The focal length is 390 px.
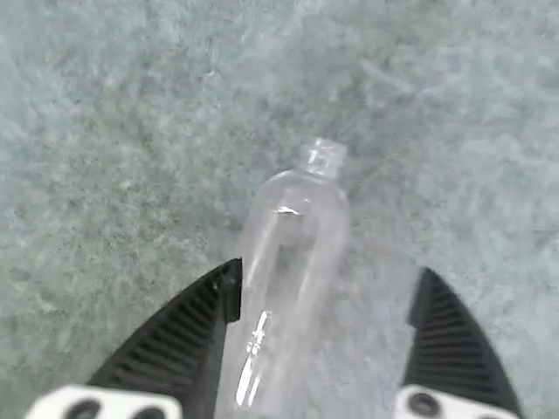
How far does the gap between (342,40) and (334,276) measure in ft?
0.37

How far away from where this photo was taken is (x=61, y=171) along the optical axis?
0.509 feet

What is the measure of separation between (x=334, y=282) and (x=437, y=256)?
0.06 meters

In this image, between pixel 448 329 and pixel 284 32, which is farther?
pixel 284 32

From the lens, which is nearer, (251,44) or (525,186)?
(251,44)

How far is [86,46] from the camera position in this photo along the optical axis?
0.15 metres

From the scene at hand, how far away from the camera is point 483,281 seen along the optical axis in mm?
227

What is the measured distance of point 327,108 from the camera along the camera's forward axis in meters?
0.18

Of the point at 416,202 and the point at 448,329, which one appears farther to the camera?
the point at 416,202

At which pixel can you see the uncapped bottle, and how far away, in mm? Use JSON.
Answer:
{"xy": [293, 252], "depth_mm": 189}

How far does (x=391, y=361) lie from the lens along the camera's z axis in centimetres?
21.7

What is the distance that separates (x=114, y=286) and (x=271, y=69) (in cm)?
11.5

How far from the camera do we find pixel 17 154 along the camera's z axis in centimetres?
15.0

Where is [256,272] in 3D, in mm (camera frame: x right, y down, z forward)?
(-15, 30, 186)

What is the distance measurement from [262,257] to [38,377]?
10.6 centimetres

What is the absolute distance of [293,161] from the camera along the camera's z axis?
0.18m

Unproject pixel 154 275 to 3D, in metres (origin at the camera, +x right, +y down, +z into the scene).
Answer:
(-0.058, 0.029, 0.172)

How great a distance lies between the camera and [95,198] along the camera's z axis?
160mm
